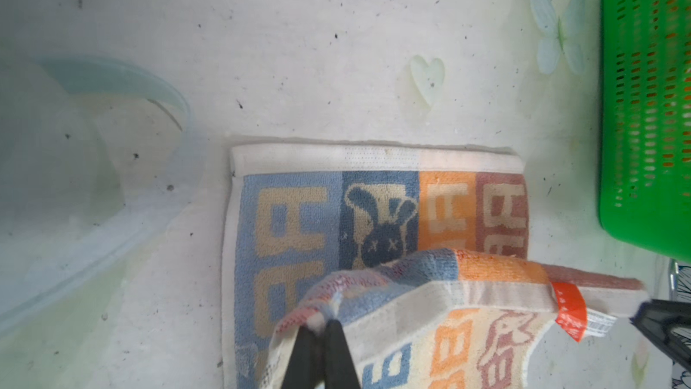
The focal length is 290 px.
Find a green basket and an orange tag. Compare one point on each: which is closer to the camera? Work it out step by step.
Green basket: pixel (647, 35), depth ≈ 27.8 cm
Orange tag: pixel (573, 318), depth ≈ 16.2 cm
Compare the depths: 16.2 < 27.8
Answer: orange tag
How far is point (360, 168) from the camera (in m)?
0.184
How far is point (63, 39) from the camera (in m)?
0.119
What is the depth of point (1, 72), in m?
0.111
